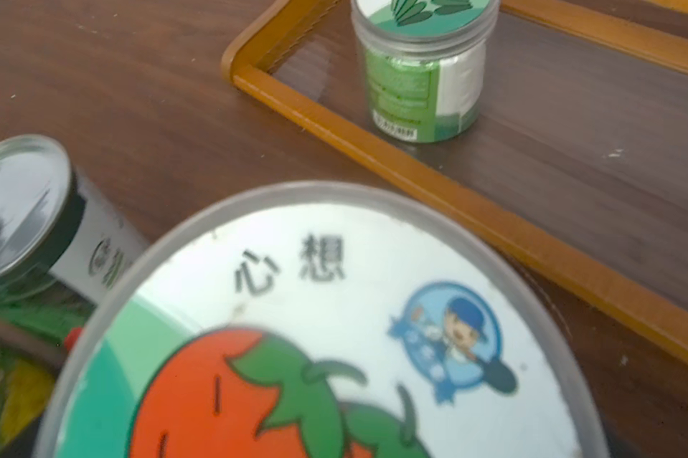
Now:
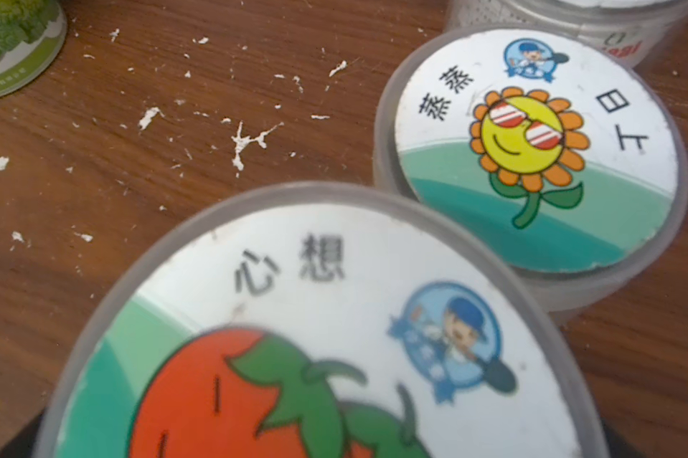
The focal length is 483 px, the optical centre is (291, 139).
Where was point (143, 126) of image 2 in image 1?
out of view
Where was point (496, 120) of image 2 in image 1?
out of view
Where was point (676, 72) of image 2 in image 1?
out of view
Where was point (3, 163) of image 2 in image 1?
out of view
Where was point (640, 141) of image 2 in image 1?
out of view
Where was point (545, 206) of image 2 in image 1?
out of view
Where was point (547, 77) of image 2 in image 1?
out of view
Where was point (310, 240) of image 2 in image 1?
moved
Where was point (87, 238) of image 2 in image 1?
out of view
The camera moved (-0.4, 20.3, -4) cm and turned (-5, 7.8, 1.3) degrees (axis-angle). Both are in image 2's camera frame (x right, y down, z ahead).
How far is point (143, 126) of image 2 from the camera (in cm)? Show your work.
Match in image 1: out of view, so can't triangulate
Estimated depth ≈ 26.8 cm
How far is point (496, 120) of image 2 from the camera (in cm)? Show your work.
Match in image 1: out of view, so can't triangulate
Estimated depth ≈ 14.6 cm
